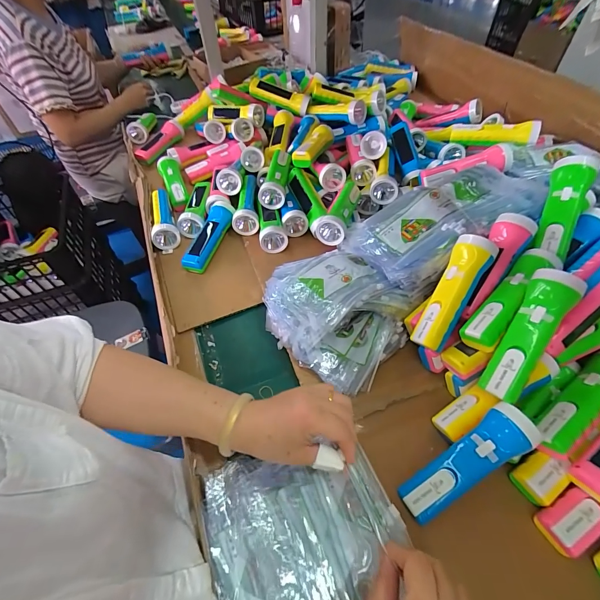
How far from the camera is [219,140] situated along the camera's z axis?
0.85 meters

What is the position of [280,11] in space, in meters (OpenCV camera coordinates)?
(-0.092, -1.324, 1.489)

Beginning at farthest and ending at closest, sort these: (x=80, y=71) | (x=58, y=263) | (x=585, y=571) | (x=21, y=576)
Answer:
(x=80, y=71), (x=58, y=263), (x=585, y=571), (x=21, y=576)

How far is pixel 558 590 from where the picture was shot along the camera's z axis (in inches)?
13.44

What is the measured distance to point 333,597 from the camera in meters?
0.30

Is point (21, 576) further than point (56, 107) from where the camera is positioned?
No

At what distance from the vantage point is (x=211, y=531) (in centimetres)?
35.2

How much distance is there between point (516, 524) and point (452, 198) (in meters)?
0.45

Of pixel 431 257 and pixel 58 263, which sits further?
pixel 58 263

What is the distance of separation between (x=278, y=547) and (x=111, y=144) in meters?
1.31

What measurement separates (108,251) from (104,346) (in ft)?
3.27

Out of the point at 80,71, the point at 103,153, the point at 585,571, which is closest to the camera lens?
the point at 585,571

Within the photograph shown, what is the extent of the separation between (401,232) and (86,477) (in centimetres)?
49.0

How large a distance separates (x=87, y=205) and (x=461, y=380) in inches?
51.56

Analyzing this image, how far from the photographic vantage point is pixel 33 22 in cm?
85.4

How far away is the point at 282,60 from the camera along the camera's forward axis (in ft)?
4.17

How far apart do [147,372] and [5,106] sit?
155.6 centimetres

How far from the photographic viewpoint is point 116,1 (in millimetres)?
1862

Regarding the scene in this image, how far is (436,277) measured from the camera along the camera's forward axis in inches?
18.60

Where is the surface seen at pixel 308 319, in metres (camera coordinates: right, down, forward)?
(0.012, 0.029, 0.469)

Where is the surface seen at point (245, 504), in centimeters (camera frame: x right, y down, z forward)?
(-6.0, 22.5, 35.7)

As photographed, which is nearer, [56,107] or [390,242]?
[390,242]

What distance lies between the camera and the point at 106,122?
1142mm
